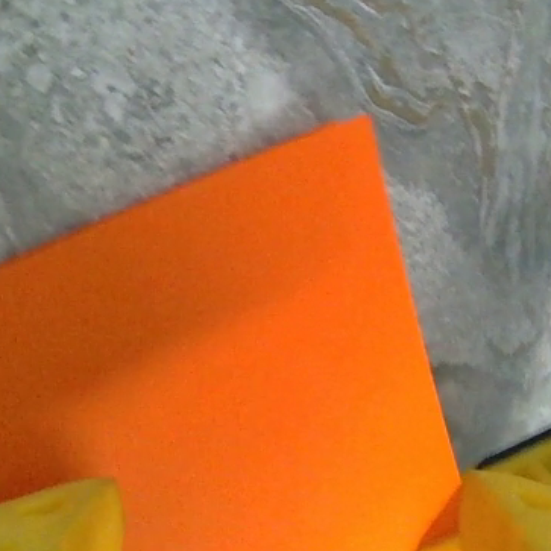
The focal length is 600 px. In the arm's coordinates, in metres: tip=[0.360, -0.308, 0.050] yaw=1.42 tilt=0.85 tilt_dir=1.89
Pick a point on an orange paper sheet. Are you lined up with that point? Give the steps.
Orange paper sheet: at (213, 349)
Going straight down, the gripper lands at: (176, 454)
Error right in the image ≈ 0.008 m
Error up in the image ≈ 0.019 m
Image right, in the arm's axes = (cos(yaw), sin(yaw)) = (cos(1.42), sin(1.42)) = (0.150, 0.989)
Image up, in the arm's axes = (-sin(yaw), cos(yaw)) = (-0.989, 0.150)
Move = error right × image right + error up × image up = 0.008 × (0.150, 0.989) + 0.019 × (-0.989, 0.150) = (-0.018, 0.011) m
Target = tip + move = (0.360, -0.308) + (-0.018, 0.011) = (0.342, -0.297) m
Length of the move = √((-0.018)² + 0.011²) = 0.021 m
Lined up (within 0.02 m)? 0.021 ≥ 0.02, so no
